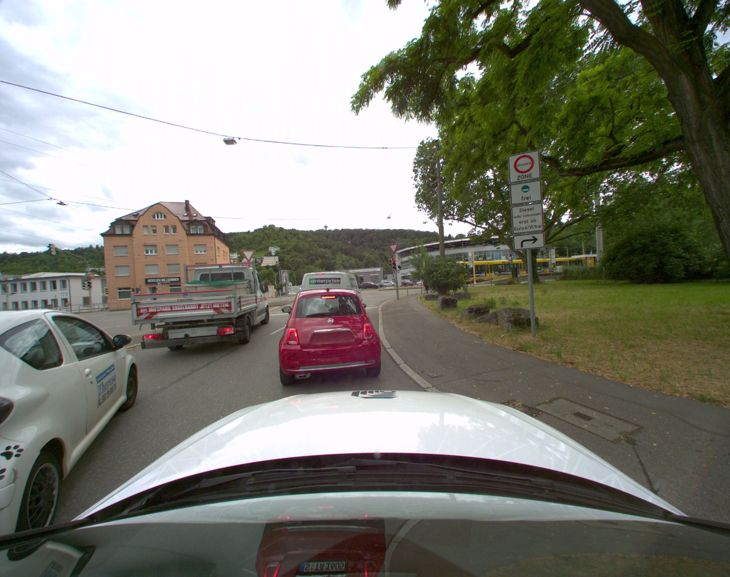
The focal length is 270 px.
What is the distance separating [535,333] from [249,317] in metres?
7.57

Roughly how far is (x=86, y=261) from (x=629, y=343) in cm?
3889

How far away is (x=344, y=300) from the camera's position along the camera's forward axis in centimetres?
534

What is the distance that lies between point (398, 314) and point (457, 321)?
3.26m

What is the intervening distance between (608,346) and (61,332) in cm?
733

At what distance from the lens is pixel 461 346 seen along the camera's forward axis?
587 cm

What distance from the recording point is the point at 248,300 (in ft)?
25.2

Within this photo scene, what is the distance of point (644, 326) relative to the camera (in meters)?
5.68

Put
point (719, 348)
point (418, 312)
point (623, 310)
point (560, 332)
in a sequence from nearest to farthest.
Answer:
point (719, 348) < point (560, 332) < point (623, 310) < point (418, 312)

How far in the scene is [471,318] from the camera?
28.4 feet

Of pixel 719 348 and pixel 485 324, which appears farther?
pixel 485 324

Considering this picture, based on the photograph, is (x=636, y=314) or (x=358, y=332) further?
(x=636, y=314)

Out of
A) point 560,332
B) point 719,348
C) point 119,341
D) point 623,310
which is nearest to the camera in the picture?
point 119,341

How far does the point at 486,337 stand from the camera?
21.4ft

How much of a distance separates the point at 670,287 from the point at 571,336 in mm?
13248

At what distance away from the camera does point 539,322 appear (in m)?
7.47

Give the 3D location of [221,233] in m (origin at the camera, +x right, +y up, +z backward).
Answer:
(-29.34, 10.40, -53.85)

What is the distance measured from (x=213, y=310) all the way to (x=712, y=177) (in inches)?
366

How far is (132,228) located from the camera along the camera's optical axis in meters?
43.5

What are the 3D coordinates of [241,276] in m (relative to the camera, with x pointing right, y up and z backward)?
(-4.19, 0.32, -8.88)

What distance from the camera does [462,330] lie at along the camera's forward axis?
7588mm

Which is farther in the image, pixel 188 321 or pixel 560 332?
pixel 188 321

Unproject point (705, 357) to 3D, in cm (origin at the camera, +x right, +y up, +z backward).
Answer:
(485, -100, -394)
